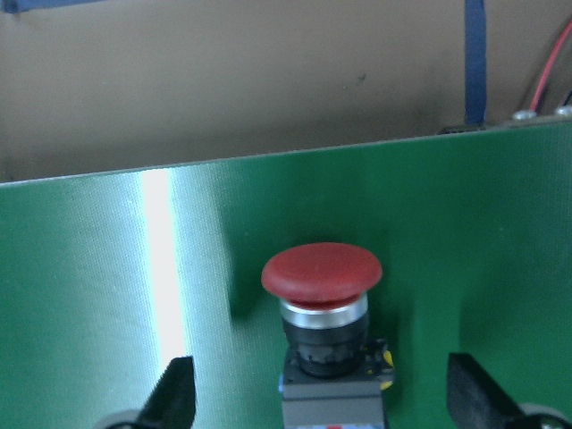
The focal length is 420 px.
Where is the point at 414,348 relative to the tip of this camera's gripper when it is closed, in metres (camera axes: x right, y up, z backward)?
(0.037, 0.006, -0.001)

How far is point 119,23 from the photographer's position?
21.6 centimetres

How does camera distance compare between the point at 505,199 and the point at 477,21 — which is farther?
the point at 477,21

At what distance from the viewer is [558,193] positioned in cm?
14.6

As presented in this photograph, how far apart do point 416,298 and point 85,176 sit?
13.5 centimetres

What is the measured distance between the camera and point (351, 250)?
0.489ft

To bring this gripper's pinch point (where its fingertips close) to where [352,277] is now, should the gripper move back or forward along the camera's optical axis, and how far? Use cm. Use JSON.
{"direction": "back", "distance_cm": 2.3}

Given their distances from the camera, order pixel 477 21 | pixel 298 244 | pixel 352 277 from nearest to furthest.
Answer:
1. pixel 352 277
2. pixel 298 244
3. pixel 477 21

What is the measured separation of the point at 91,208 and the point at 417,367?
14.2 centimetres

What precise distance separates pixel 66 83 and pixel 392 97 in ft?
0.569

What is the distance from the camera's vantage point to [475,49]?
20.4 centimetres

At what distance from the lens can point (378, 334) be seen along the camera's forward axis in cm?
16.1

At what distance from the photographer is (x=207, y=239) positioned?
160 mm

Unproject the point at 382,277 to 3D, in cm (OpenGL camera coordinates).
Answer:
(3.6, -2.4, -15.8)

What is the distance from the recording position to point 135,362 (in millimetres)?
173

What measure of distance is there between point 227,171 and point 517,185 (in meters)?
0.104

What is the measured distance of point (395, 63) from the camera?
20.8 centimetres

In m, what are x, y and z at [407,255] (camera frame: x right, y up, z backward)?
(0.045, -0.015, -0.155)

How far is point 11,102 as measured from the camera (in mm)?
228

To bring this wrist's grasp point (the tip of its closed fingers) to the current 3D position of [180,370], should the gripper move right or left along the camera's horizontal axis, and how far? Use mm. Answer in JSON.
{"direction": "left", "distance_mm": 46}

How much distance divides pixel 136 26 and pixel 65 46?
0.134 feet

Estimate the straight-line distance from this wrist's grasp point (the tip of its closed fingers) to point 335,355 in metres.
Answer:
0.023

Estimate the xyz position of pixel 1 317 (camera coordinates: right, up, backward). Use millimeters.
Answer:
(-121, -44, -175)

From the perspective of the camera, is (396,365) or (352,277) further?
(396,365)

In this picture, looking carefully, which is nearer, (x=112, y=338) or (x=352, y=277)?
(x=352, y=277)

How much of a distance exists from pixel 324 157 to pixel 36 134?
0.573ft

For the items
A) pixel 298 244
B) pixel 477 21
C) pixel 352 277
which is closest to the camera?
pixel 352 277
